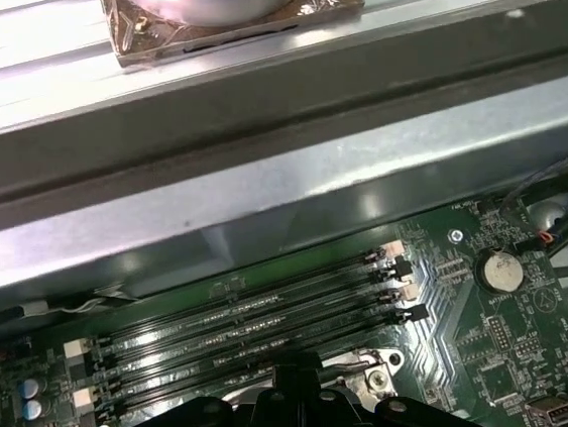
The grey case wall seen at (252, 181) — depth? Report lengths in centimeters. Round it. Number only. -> 5
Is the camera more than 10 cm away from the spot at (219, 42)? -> yes
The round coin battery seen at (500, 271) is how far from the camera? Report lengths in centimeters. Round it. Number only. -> 20
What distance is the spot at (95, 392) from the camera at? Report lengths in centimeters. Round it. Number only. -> 17
